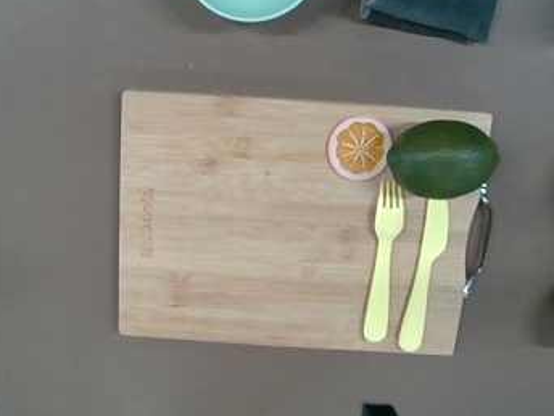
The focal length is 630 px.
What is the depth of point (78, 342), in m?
0.628
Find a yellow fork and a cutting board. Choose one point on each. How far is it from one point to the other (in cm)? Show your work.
Yellow fork: pixel (390, 195), depth: about 56.0 cm
Cutting board: pixel (247, 244), depth: about 58.3 cm
Gap in the image plane: about 13.6 cm
Depth gap = 58.3 - 56.0 = 2.3 cm
Straight-line distance = sqrt(gap in the image plane^2 + depth gap^2) = sqrt(13.6^2 + 2.3^2) = 13.8 cm
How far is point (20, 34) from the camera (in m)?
0.556
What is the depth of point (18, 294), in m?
0.618
